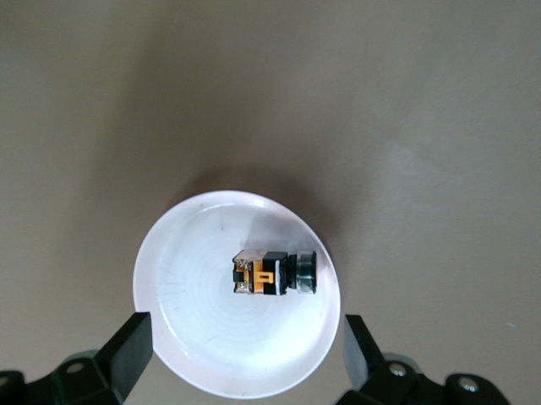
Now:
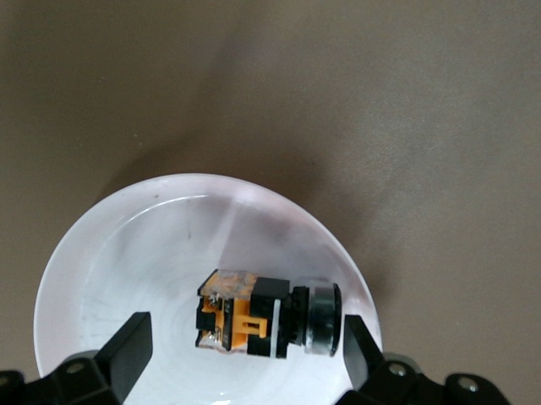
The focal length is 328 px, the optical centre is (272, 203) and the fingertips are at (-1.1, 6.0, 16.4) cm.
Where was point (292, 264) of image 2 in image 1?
[288, 242]
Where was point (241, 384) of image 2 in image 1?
[262, 314]
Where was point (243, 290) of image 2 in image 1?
[259, 258]
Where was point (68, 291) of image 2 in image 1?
[150, 266]
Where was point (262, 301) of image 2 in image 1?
[269, 261]
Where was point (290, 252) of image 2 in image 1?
[287, 235]
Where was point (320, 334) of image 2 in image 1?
[305, 280]
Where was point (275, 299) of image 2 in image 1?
[276, 260]
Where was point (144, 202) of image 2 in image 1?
[194, 209]
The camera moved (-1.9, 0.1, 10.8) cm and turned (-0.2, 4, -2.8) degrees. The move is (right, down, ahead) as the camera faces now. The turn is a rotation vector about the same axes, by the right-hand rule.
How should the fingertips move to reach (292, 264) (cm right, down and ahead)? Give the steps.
Match in image 1: (288, 242)
Lens distortion: small
Corrected for the turn = (288, 242) rotated by (0.2, -4, 2.8) degrees = (263, 241)
Parallax in x = 263 - 292 = -29 px
Pixels from centre = 263 - 272 = -9 px
Depth = (focal length * move right - pixels from centre * move ahead) / parallax = (328 * (-1.9) - (-9) * 10.8) / (-29) = (-623.2 - (-97.2)) / (-29) = -526 / (-29) = 18.1 cm
Right of the camera = (x - centre x) * depth / focal length = (292 - 272) * 18.1 / 328 = 1.1 cm
Down from the camera = (y - centre y) * depth / focal length = (264 - 203) * 18.1 / 328 = 3.4 cm
From the fingertips = (right, down, depth) - fingertips = (1.1, 3.4, 18.1) - (-1.1, 6.0, 16.4) = (2.2, -2.6, 1.7) cm
Would the fingertips close on that exact spot? no
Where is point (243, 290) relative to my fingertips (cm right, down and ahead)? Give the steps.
Match in image 1: (259, 258)
Lens distortion: small
Corrected for the turn = (259, 258) rotated by (0.2, -4, 2.8) degrees = (233, 256)
Parallax in y = 256 - 290 = -34 px
Pixels from centre = 256 - 203 = 53 px
Depth = (focal length * move down - pixels from centre * move ahead) / parallax = (328 * 0.1 - 53 * 10.8) / (-34) = (32.8 - 572.4) / (-34) = -539.6 / (-34) = 15.9 cm
Right of the camera = (x - centre x) * depth / focal length = (243 - 272) * 15.9 / 328 = -1.4 cm
Down from the camera = (y - centre y) * depth / focal length = (290 - 203) * 15.9 / 328 = 4.2 cm
From the fingertips = (right, down, depth) - fingertips = (-1.4, 4.2, 15.9) - (-1.1, 6.0, 16.4) = (-0.3, -1.8, -0.5) cm
Would the fingertips close on that exact spot? maybe
